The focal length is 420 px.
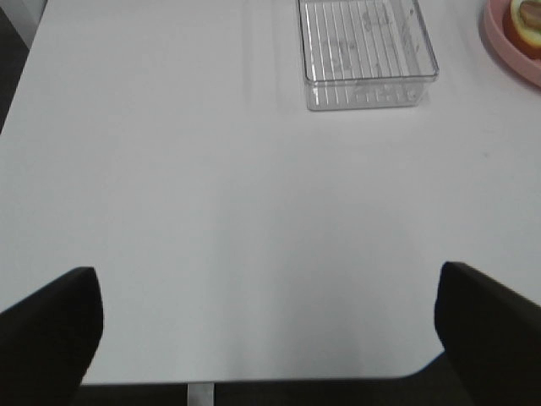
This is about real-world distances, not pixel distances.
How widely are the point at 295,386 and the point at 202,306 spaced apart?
9.7cm

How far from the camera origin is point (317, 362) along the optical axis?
1.081 ft

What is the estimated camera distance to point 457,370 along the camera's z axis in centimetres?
11.2

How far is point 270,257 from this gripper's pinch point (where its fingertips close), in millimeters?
255

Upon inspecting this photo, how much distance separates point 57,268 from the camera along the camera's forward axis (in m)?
0.372

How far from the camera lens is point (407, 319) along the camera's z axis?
1.133 ft

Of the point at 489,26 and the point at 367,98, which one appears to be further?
the point at 489,26

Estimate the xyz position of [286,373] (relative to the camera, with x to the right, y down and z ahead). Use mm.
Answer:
(13, 147, 326)

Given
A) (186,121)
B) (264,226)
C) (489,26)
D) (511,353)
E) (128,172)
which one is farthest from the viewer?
(489,26)

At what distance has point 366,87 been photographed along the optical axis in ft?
1.389

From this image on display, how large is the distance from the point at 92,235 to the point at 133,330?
9.8 centimetres

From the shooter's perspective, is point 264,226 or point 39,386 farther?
point 264,226

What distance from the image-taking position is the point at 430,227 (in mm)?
386

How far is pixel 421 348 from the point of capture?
0.334 m

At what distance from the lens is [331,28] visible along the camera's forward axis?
516mm

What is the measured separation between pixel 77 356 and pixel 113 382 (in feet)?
0.843

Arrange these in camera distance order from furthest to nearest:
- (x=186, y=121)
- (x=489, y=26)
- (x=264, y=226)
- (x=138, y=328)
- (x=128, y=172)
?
1. (x=489, y=26)
2. (x=186, y=121)
3. (x=128, y=172)
4. (x=264, y=226)
5. (x=138, y=328)

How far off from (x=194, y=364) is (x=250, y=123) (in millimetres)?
242

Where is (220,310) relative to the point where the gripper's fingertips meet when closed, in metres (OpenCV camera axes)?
(-0.041, 0.074, 0.230)

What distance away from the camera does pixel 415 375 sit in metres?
0.328

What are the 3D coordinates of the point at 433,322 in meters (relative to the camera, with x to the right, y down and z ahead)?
(0.134, 0.113, 0.344)

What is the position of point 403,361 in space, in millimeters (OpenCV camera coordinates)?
(105, 139, 329)

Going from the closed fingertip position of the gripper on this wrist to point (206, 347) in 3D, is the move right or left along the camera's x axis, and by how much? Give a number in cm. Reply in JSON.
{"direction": "left", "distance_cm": 5.0}

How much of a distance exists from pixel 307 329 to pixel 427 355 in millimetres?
95

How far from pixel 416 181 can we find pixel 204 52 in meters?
0.284

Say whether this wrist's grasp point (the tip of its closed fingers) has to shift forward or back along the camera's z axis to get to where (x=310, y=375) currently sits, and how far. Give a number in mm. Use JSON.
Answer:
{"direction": "forward", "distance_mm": 205}

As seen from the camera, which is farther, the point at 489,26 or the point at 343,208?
the point at 489,26
